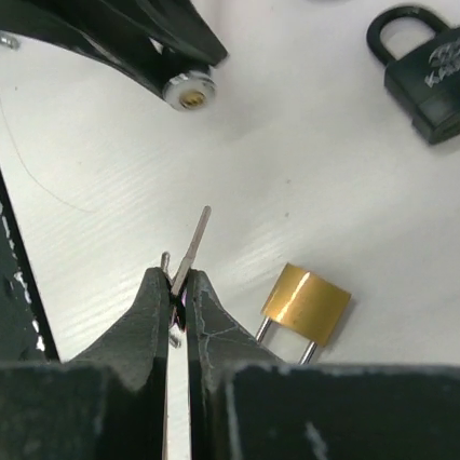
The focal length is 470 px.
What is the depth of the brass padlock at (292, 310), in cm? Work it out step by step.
Real size ≈ 3.6 cm
Opposite edges: (267, 298), (332, 331)
Size in pixels = sqrt((332 - 267)^2 + (331 - 298)^2) = 73 px
Depth = focal length * real size / size in pixels = 470 * 3.6 / 73 = 23.2 cm
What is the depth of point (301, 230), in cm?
26.6
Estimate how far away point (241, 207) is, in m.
0.281
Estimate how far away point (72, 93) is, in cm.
35.0
